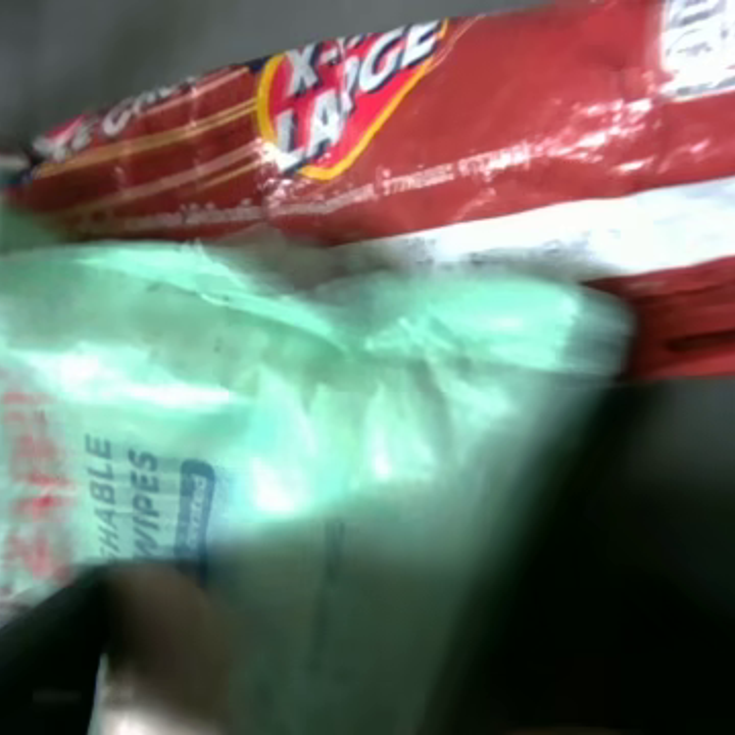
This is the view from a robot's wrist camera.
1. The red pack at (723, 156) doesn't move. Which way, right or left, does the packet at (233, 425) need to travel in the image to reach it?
right
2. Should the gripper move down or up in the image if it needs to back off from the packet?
down
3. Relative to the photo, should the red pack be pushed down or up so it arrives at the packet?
down
